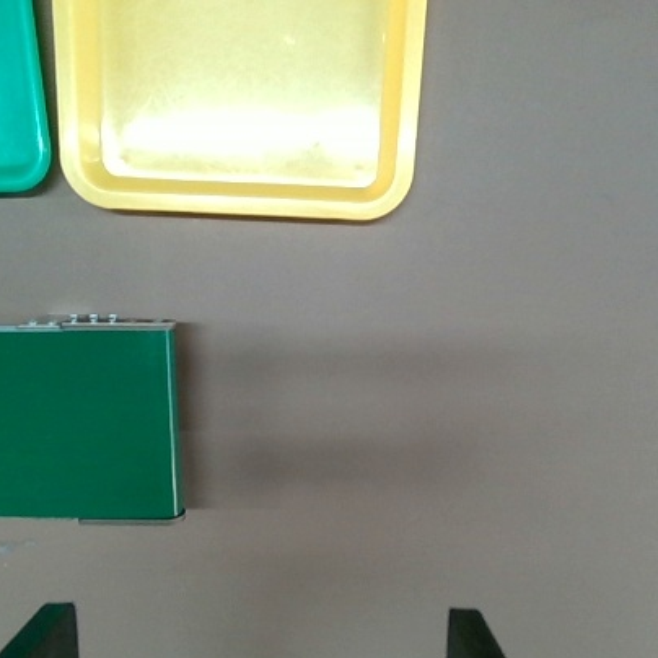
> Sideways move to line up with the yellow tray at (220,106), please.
Left: 5.5 cm.
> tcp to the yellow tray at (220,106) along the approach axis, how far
35.3 cm.
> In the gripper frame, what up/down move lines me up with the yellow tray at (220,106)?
Up: 24.3 cm.
